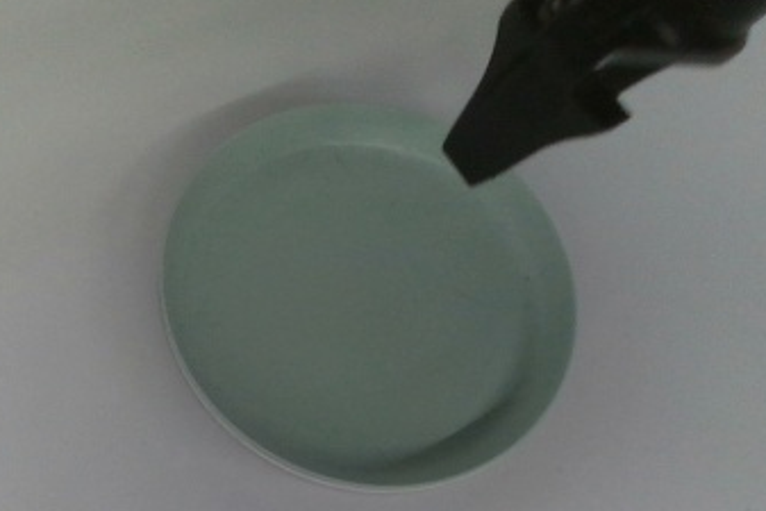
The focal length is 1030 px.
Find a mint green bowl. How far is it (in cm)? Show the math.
Location: (367, 280)
Opposite edges: (194, 182), (537, 417)
Span in the image = √((537 − 194)² + (417 − 182)²) = 416 px
Actual span ≈ 19.0 cm
Depth = focal length × actual span / span in the image = 1030 × 19.0 / 416 = 47.0 cm
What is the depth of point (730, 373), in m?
0.502
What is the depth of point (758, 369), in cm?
50.6
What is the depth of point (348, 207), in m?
0.493
